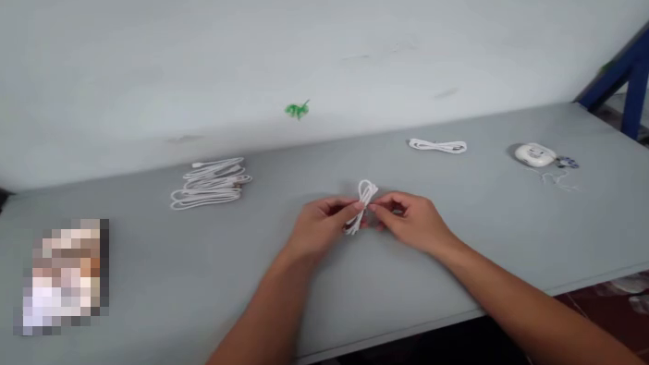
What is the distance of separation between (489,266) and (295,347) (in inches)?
9.52

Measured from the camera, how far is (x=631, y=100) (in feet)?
1.669

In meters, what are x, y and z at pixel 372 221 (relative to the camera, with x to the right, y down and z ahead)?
(0.070, 0.073, 0.429)

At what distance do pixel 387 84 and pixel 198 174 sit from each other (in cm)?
42.0

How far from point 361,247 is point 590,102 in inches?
25.25

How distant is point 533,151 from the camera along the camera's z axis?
476mm

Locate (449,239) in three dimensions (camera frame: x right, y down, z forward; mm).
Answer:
(151, 91, 358)

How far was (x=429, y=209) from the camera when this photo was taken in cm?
36.8

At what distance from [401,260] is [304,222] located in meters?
0.170

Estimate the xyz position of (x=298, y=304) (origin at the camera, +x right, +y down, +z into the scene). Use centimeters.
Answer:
(-2.7, 17.6, 34.9)

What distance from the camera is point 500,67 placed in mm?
550

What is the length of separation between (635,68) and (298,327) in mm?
783

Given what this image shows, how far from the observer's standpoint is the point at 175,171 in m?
0.531

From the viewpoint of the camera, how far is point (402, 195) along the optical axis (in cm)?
38.2

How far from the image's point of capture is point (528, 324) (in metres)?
0.313

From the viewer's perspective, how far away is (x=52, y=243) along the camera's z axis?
454 mm

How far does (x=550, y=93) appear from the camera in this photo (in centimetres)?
58.2

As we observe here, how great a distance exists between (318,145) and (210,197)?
235 mm
